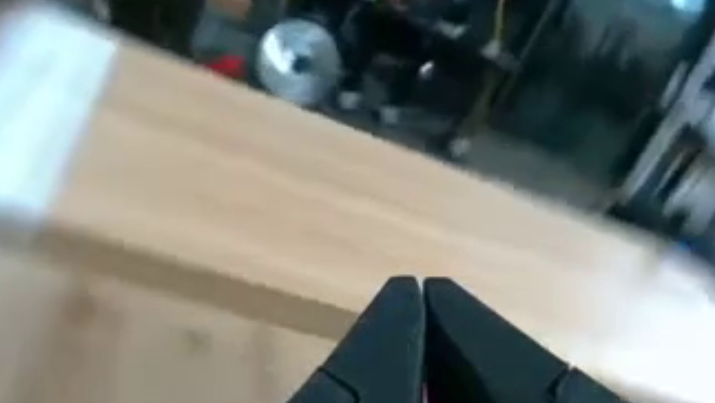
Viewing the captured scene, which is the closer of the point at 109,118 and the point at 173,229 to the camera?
the point at 173,229

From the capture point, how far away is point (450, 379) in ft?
0.283

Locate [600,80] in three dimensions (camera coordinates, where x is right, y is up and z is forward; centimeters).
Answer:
(133.4, 66.1, 391.9)

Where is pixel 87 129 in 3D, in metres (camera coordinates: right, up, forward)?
(-0.087, 0.023, 0.233)

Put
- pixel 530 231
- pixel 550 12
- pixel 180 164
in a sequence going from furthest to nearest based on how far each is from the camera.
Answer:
pixel 550 12 > pixel 530 231 > pixel 180 164

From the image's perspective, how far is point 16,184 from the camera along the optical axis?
0.183 metres

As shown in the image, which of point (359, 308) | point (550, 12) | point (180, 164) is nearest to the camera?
point (359, 308)

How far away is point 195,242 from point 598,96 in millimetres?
4029

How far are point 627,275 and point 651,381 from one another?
116mm

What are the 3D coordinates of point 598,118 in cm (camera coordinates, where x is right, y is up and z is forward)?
(133.4, 45.9, 396.0)

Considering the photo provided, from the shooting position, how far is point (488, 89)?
4.077 metres

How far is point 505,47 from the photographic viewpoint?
13.106ft

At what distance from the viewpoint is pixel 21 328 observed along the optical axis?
1.181 feet

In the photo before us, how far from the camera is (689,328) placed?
1.070 feet

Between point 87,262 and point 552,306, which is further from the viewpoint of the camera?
point 552,306

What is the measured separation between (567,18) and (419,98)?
91.7 cm

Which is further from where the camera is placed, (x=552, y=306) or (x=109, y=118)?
(x=552, y=306)

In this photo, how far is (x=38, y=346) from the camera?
0.354 m

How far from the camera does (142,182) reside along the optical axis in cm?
21.7

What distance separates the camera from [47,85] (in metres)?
0.252

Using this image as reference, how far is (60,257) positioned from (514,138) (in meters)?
4.088

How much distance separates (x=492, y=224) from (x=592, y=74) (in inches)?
151.80
